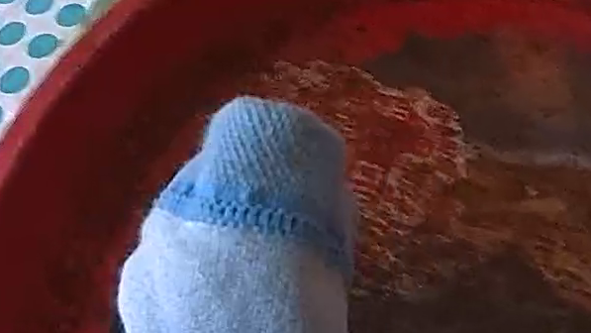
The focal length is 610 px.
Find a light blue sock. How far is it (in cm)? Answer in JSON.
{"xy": [237, 275], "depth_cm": 8.6}
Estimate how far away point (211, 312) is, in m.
0.086
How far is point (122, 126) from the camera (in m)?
0.174
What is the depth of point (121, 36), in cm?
16.5
